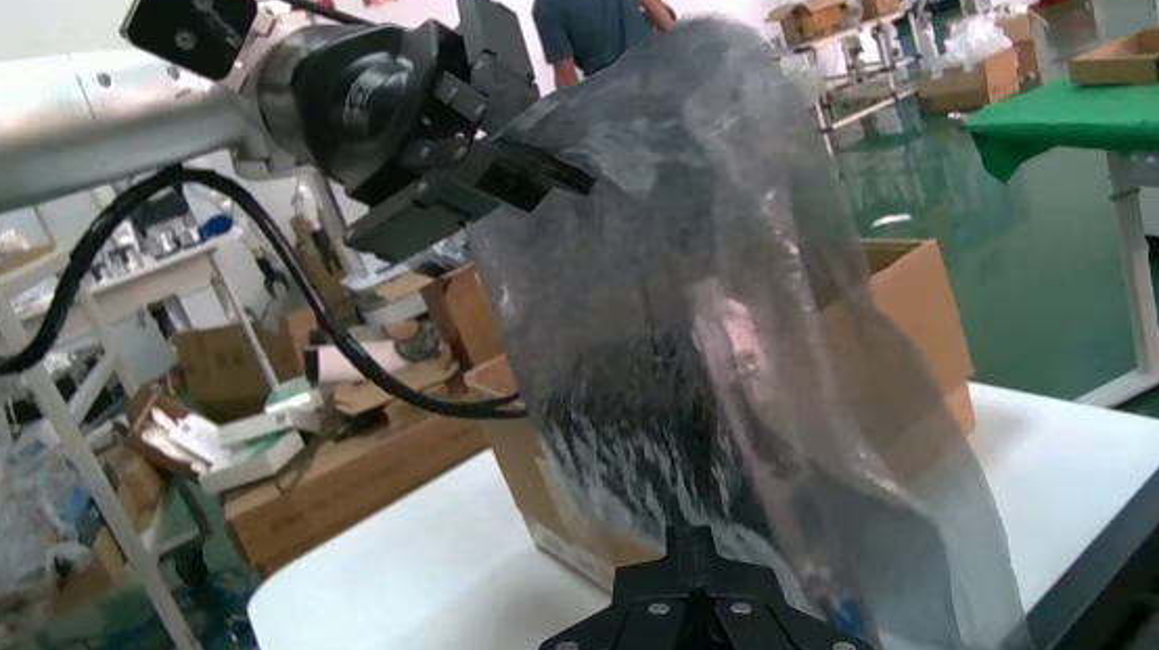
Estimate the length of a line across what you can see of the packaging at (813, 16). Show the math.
Physical span ≈ 41.9 cm
Edge pixels: (781, 28), (848, 5)
Span in the image = √((848 - 781)² + (28 - 5)²) = 71 px
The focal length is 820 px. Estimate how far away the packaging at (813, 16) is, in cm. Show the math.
Depth = focal length · physical span / span in the image = 820 · 41.9 / 71 = 483.9 cm
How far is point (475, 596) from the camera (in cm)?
65.8
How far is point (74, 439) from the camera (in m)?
1.62
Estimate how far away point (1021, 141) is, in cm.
152.9
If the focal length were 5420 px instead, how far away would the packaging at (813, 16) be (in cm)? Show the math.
Depth = focal length · physical span / span in the image = 5420 · 41.9 / 71 = 3198.6 cm
